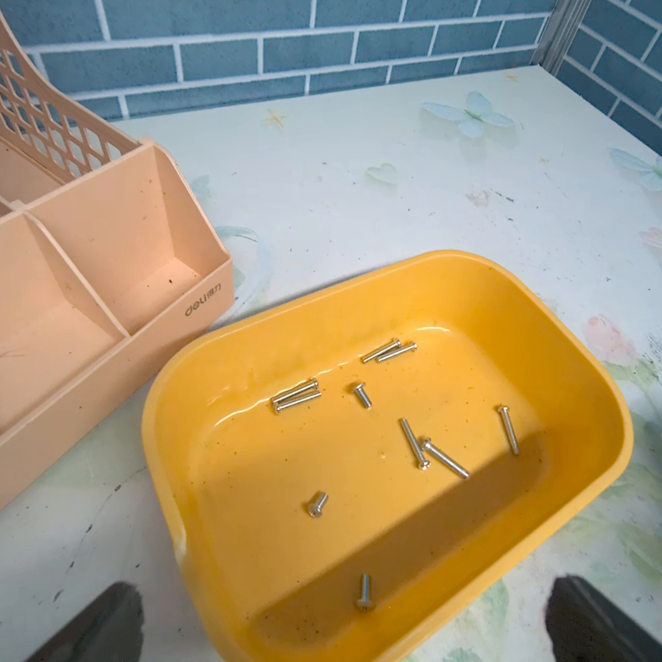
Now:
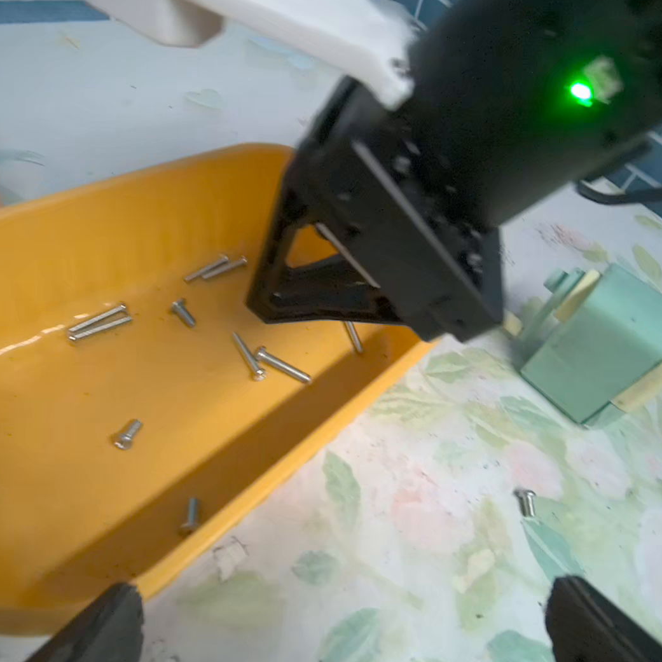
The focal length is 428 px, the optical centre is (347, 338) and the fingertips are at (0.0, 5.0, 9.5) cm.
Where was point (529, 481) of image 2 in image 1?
out of view
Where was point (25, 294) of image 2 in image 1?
[252, 374]
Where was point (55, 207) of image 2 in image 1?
[292, 312]
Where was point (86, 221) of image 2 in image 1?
[306, 318]
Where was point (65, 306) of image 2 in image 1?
[274, 382]
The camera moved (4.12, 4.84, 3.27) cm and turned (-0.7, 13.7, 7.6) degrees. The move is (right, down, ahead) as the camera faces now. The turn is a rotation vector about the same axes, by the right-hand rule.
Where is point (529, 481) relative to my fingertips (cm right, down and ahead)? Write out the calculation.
In image 1: out of view, so can't triangulate
Estimated depth ≈ 25.6 cm
Right of the camera ≈ 10.9 cm
Down from the camera ≈ 7.9 cm
Offset = (right, down, depth) - fingertips = (10.9, 7.9, 25.6) - (0.0, 5.0, 9.5) = (10.9, 2.9, 16.1) cm
If I closed now, would that point be between the fingertips? no
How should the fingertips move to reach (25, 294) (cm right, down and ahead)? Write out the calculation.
In image 1: (252, 374)
Lens distortion: small
Without the rotation = (252, 374) rotated by (0.7, -13.7, -7.6) degrees = (143, 392)
Parallax in x = 143 - 25 = 118 px
Pixels from centre = 143 - 347 = -204 px
Depth = (focal length * move right - pixels from centre * move ahead) / parallax = (428 * 4.12 - (-204) * 3.27) / 118 = (1763.36 - (-667.08)) / 118 = 2430.44 / 118 = 20.6 cm
Right of the camera = (x - centre x) * depth / focal length = (25 - 347) * 20.6 / 428 = -15.5 cm
Down from the camera = (y - centre y) * depth / focal length = (294 - 338) * 20.6 / 428 = -2.1 cm
Offset = (right, down, depth) - fingertips = (-15.5, -2.1, 20.6) - (0.0, 5.0, 9.5) = (-15.5, -7.1, 11.1) cm
If I closed now, would that point be between the fingertips? no
